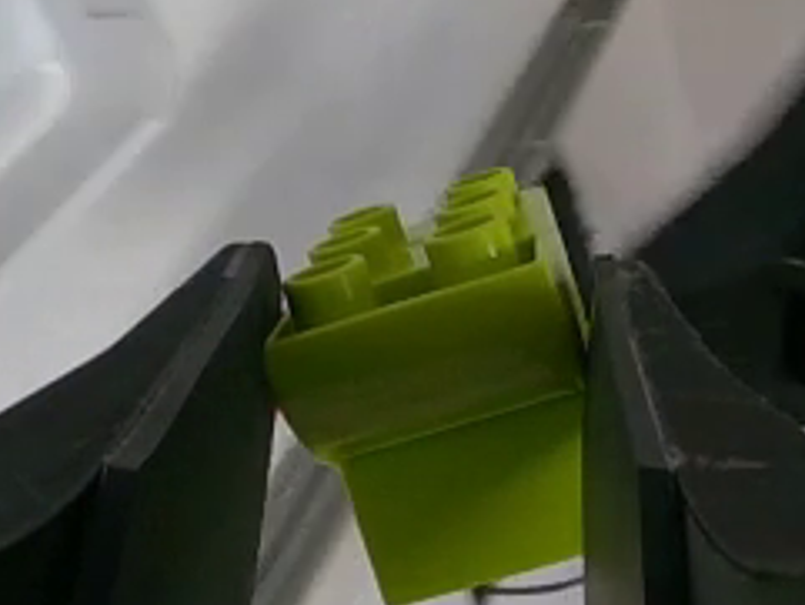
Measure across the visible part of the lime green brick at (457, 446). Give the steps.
Physical span ≈ 4.5 cm
Opposite edges: (384, 207), (497, 575)
Span in pixels = sqrt((497 - 384)^2 + (575 - 207)^2) = 385 px
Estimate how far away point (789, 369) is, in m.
0.324
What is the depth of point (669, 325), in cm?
11.8
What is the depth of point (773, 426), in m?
0.094
